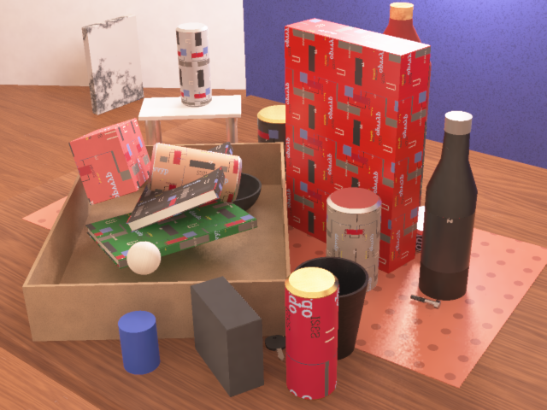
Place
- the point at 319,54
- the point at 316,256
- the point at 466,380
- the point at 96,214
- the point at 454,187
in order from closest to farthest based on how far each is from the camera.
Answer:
1. the point at 466,380
2. the point at 454,187
3. the point at 319,54
4. the point at 316,256
5. the point at 96,214

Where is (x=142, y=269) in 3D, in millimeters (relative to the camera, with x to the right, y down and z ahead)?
(-154, 76, 919)

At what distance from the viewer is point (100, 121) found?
12.125 ft

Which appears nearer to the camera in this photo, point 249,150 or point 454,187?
point 454,187

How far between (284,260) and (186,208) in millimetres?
152

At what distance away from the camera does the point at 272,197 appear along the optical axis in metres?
1.216

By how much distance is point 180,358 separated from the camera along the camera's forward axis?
0.876 m

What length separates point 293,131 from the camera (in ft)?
3.495

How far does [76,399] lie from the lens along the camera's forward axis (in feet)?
6.472

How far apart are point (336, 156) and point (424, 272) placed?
188 mm

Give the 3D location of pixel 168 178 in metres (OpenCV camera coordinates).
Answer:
(-0.140, -0.036, 1.046)

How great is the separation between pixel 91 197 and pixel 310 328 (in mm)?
388

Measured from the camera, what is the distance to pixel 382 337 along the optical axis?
0.900m

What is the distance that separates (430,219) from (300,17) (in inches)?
27.42

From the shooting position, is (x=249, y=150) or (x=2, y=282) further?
(x=249, y=150)

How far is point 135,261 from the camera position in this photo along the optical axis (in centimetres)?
91.6

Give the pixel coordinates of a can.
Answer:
(311, 332)

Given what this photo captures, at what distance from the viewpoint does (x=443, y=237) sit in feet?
3.037
